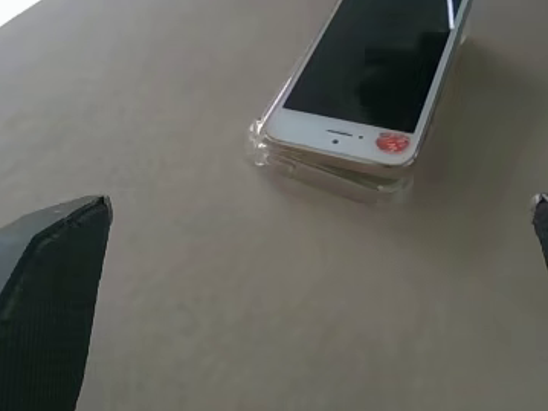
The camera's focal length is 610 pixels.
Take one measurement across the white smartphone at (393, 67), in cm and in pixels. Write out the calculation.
Actual size ≈ 5.3 cm
Edge pixels: (317, 39), (441, 85)
Size in the image = √((441 - 317)² + (85 - 39)²) = 132 px
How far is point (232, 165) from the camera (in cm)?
21.1
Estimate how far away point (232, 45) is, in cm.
26.0
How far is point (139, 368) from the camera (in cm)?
15.7
